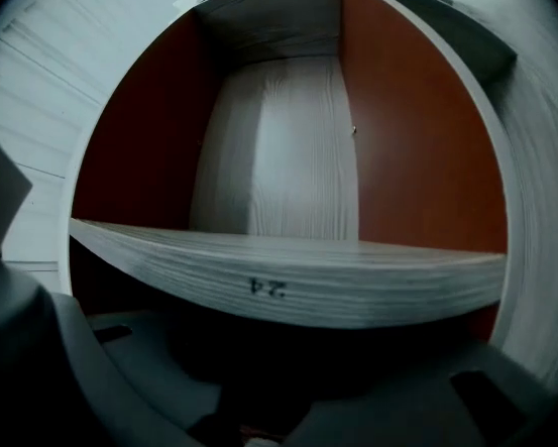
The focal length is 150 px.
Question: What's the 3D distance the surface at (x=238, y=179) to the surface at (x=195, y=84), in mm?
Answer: Straight line: 154 millimetres.

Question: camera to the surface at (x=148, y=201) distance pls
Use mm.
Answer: Around 125 millimetres.

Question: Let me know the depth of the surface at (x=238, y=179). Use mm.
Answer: That's 178 millimetres.

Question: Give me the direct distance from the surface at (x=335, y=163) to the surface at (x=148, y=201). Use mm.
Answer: They're about 202 millimetres apart.

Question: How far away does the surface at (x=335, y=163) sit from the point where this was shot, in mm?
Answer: I'd estimate 157 millimetres.

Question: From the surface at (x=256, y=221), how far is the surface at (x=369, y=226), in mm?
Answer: About 114 millimetres apart.

